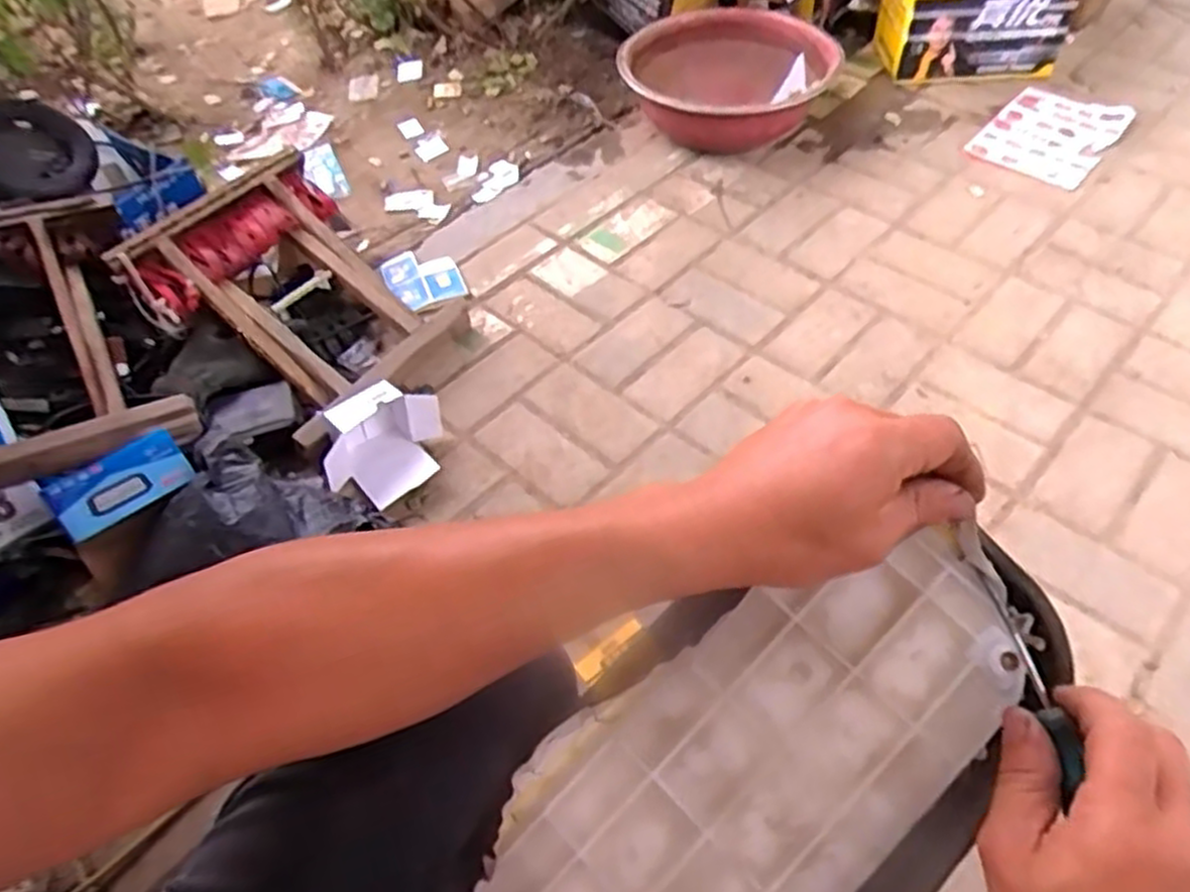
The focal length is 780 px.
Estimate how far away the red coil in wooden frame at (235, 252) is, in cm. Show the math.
Edge pixels: (152, 299), (324, 191)
Physical size ≈ 29.4 cm
Apparent size = √((324 − 152)² + (299 − 191)²) = 203 px
Distance = focal length × physical size ÷ apparent size = 780 × 29.4 ÷ 203 = 113.0 cm
